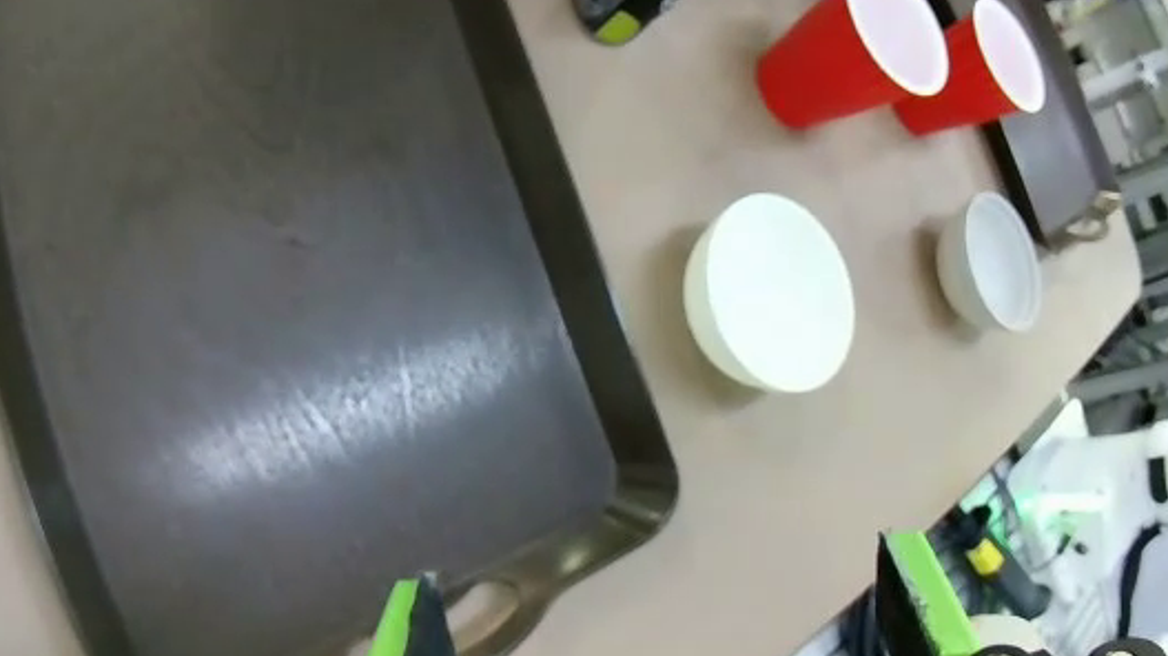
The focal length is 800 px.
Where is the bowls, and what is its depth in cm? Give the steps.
Location: (770, 291)
Edges: (769, 193), (769, 391)
Apparent span = 391 - 193 = 198 px
Actual span ≈ 11.4 cm
Distance from the camera = focal length × actual span / apparent span = 800 × 11.4 / 198 = 46.1 cm
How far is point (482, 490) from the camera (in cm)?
36.3
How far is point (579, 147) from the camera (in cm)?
43.7
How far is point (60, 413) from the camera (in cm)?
26.5
